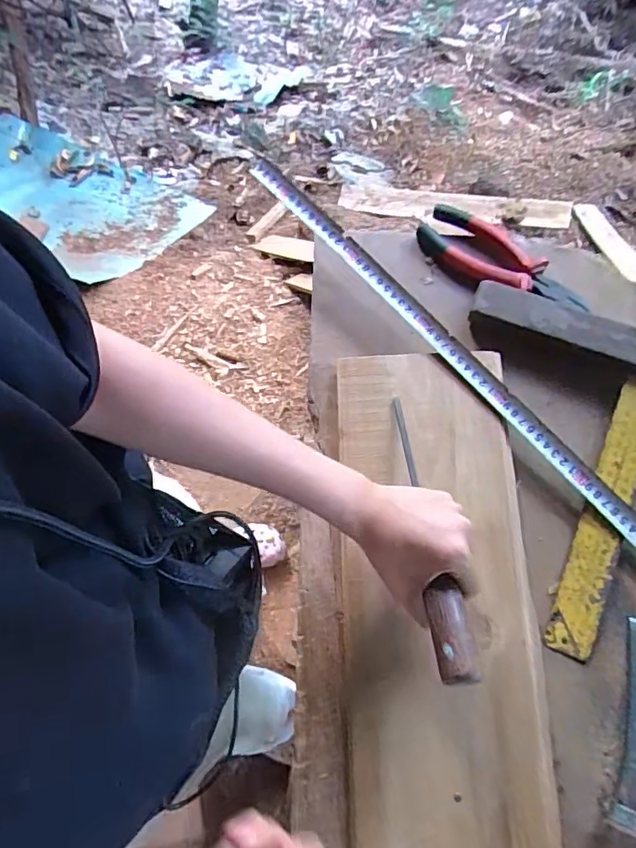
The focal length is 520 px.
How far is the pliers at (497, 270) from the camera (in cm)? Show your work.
Edge pixels: (419, 225), (588, 310)
True span parallel to the image plane: about 19.5 cm
Apparent span = sqrt((588 - 419)^2 + (310 - 225)^2) = 189 px
Distance = focal length * true span / apparent span = 520 * 19.5 / 189 = 53.7 cm
